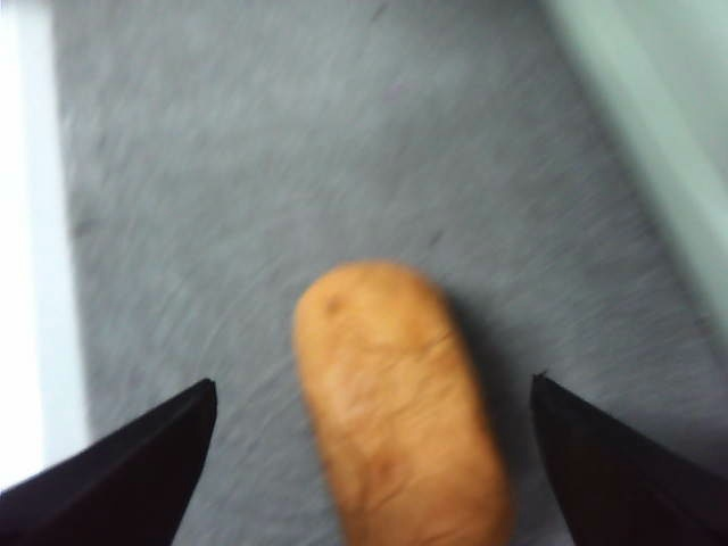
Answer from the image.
Is the point at <245, 211> out past 0.1 metres from the camera? (yes/no) -> yes
Would the point at <349, 89> be more than 0.55 metres from the camera in this shot? (yes/no) -> no
Quick check: how far is the point at <131, 313> from the point at <349, 89>? Tell me briefly. -> Close to 0.133 metres.
If I'm looking through this camera, how far away is the point at <279, 154>? Tell me briefly. -> Estimated at 0.223 metres.
the depth at the point at <345, 112>? Tell me briefly. -> The point at <345, 112> sits about 0.226 metres away.
Please report the distance between the lens and the point at <619, 90>. Tell me briefly. -> About 0.171 metres from the camera.
